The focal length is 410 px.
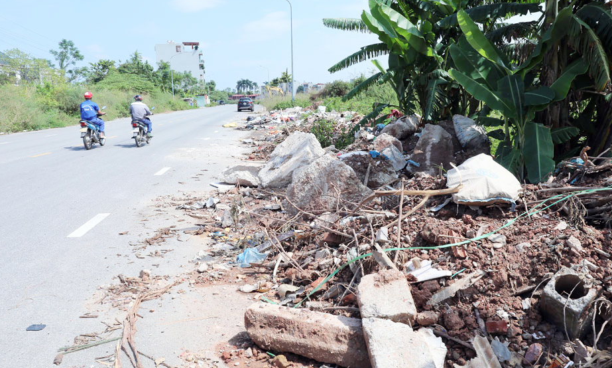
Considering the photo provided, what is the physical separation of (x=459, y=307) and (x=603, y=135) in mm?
4897

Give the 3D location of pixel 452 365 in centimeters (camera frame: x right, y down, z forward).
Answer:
(104, 128, 287)

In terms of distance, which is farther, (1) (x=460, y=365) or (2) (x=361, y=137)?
(2) (x=361, y=137)

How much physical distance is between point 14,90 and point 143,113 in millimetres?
14488

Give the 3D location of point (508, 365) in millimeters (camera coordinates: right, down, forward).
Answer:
(1411, 1261, 2799)

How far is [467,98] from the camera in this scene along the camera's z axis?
30.6 ft

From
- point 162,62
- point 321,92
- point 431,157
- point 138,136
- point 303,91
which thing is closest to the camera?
point 431,157

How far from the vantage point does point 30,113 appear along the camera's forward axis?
21.6m

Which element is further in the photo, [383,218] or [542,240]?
[383,218]

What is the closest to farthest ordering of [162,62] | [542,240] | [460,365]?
[460,365] → [542,240] → [162,62]

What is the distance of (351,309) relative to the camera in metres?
3.41

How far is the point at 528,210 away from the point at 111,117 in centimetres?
3348

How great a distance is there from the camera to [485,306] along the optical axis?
3155 millimetres

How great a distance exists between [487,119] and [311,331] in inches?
222

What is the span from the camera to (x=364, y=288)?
3.27 metres

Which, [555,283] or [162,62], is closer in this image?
[555,283]

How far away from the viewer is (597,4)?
5966 mm

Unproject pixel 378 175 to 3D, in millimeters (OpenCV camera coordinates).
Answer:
(1172, -134, 6578)

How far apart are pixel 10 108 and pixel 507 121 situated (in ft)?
74.5

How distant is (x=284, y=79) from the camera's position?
74375 mm

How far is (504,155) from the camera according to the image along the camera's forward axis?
648 cm

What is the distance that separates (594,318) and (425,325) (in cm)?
115

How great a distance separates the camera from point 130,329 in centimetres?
341
